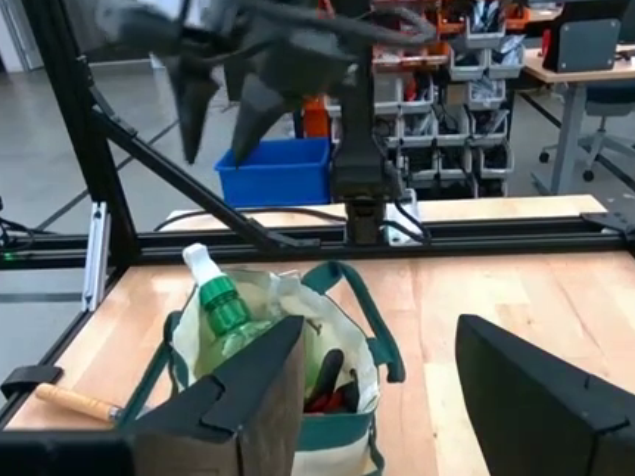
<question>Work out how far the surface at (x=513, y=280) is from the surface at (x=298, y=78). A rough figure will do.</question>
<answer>0.43 m</answer>
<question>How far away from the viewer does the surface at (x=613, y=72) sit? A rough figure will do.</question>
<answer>1.91 m</answer>
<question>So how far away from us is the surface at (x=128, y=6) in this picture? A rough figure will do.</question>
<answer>0.28 m</answer>
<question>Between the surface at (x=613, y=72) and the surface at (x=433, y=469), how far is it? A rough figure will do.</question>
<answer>2.08 m</answer>
